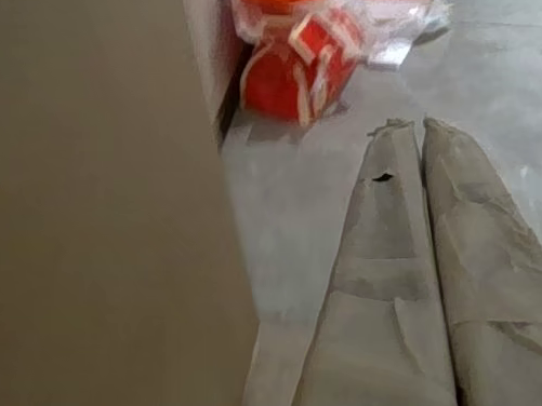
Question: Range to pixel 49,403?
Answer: Estimated at 0.364 metres.

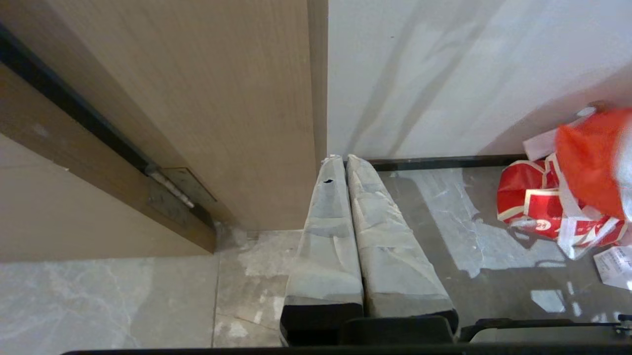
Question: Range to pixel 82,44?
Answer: Estimated at 0.252 metres.

